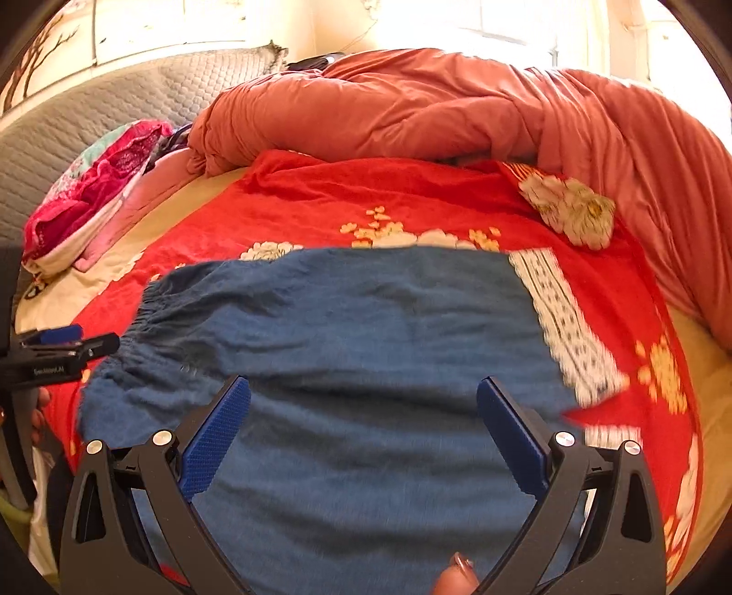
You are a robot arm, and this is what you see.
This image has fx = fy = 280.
Operator: Is a red flowered blanket visible? Answer yes or no.
Robot: Yes.
Operator: Where in the image do you see a bunched salmon duvet, and how far from the camera (in m)? (Use N/A if it's out of view.)
Robot: column 435, row 110, 0.40 meters
